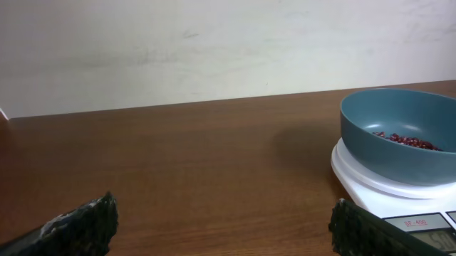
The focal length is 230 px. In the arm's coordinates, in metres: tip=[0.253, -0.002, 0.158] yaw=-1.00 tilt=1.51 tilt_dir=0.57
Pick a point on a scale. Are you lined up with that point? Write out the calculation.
Scale: pixel (417, 207)
Going straight down, the gripper lands: below the image
Gap right in the image ≈ 0.207 m
Gap up in the image ≈ 0.118 m
Image right, in the arm's axes = (cos(yaw), sin(yaw)) = (cos(-1.00), sin(-1.00)) = (0.540, -0.841)
Image up, in the arm's axes = (-sin(yaw), cos(yaw)) = (0.841, 0.540)
Move = gap right · image right + gap up · image up = 0.207 · (0.540, -0.841) + 0.118 · (0.841, 0.540) = (0.211, -0.110) m
New position = tip + move = (0.253, -0.002) + (0.211, -0.110) = (0.464, -0.112) m
Distance to move = √(0.211² + (-0.110)²) = 0.238 m
Lined up (within 0.02 m)? 0.238 ≥ 0.02, so no
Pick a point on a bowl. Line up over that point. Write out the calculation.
Bowl: pixel (407, 113)
Going straight down, the gripper lands: below the image
Gap right in the image ≈ 0.269 m
Gap up in the image ≈ 0.251 m
Image right, in the arm's axes = (cos(yaw), sin(yaw)) = (cos(-1.00), sin(-1.00)) = (0.540, -0.841)
Image up, in the arm's axes = (-sin(yaw), cos(yaw)) = (0.841, 0.540)
Move = gap right · image right + gap up · image up = 0.269 · (0.540, -0.841) + 0.251 · (0.841, 0.540) = (0.356, -0.091) m
New position = tip + move = (0.253, -0.002) + (0.356, -0.091) = (0.609, -0.093) m
Distance to move = √(0.356² + (-0.091)²) = 0.367 m
Lined up before the move (within 0.02 m)? 0.367 ≥ 0.02, so no
